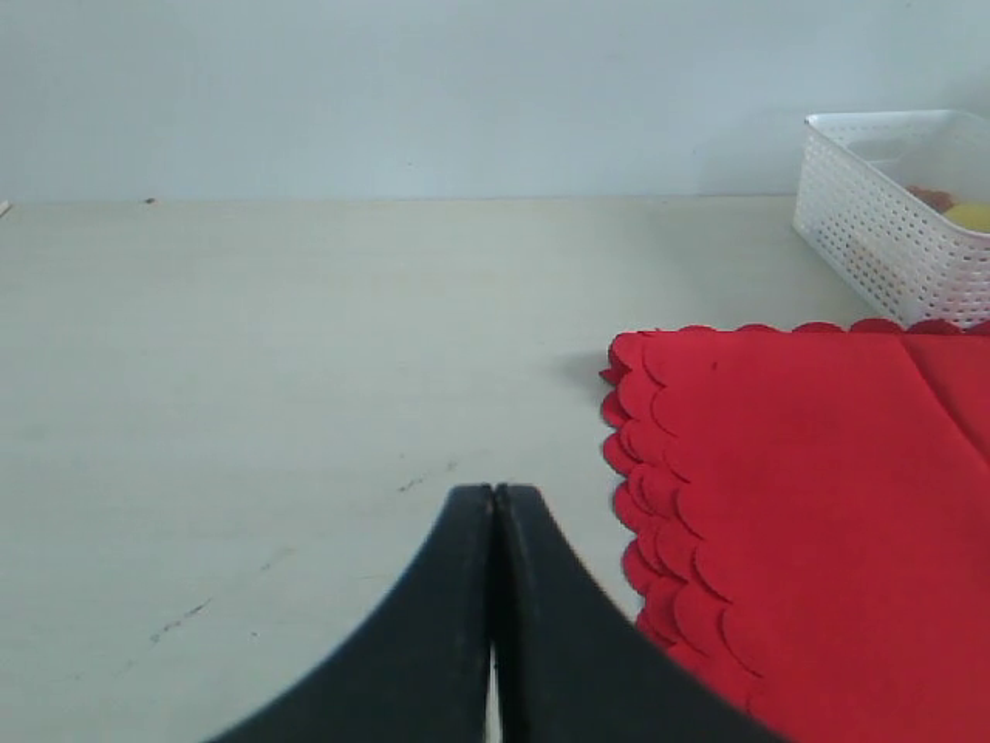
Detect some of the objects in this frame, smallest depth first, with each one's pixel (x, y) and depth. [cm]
1. red scalloped cloth: [806, 510], 36.9 cm
2. yellow object: [967, 215], 54.3 cm
3. white plastic basket: [854, 208], 55.3 cm

